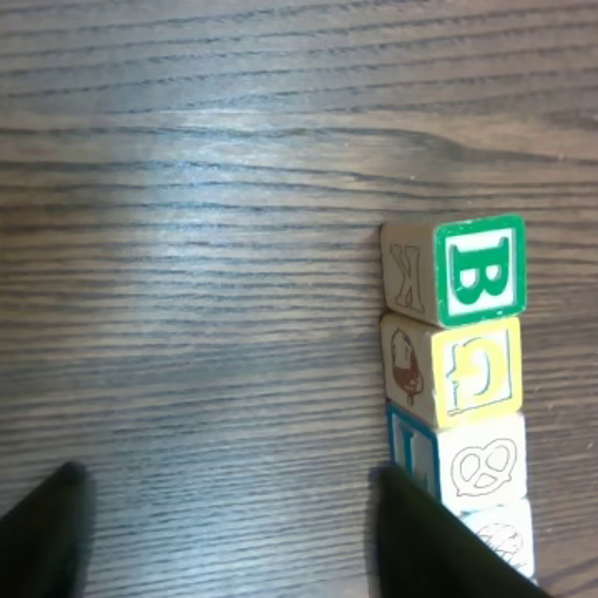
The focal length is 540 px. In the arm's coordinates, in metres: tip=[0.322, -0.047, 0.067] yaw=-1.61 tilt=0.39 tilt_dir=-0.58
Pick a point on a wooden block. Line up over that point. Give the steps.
Wooden block: pixel (455, 263)
Spot straight below the gripper: (169, 377)
Offset right in the picture: about 0.077 m
Offset up in the picture: about 0.038 m
Picture right, in the arm's axes = (cos(yaw), sin(yaw)) = (cos(-1.61), sin(-1.61)) = (-0.039, -0.999)
Picture up, in the arm's axes = (-sin(yaw), cos(yaw)) = (0.999, -0.039)
Move = offset right * picture right + offset up * picture up = 0.077 * (-0.039, -0.999) + 0.038 * (0.999, -0.039) = (0.035, -0.078) m
Goal = tip + move = (0.322, -0.047) + (0.035, -0.078) = (0.357, -0.125) m
Length of the move = sqrt(0.035^2 + (-0.078)^2) = 0.085 m
Lined up before the move (within 0.02 m)? 0.085 >= 0.02, so no
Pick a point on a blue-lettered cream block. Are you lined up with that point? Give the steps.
Blue-lettered cream block: pixel (465, 459)
Spot straight below the gripper: (169, 377)
Offset right in the picture: about 0.087 m
Offset up in the picture: about -0.022 m
Picture right, in the arm's axes = (cos(yaw), sin(yaw)) = (cos(-1.61), sin(-1.61)) = (-0.039, -0.999)
Picture up, in the arm's axes = (-sin(yaw), cos(yaw)) = (0.999, -0.039)
Move = offset right * picture right + offset up * picture up = 0.087 * (-0.039, -0.999) + (-0.022) * (0.999, -0.039) = (-0.025, -0.086) m
Goal = tip + move = (0.322, -0.047) + (-0.025, -0.086) = (0.297, -0.133) m
Length of the move = sqrt((-0.025)^2 + (-0.086)^2) = 0.090 m
Lined up (within 0.02 m)? 0.090 >= 0.02, so no
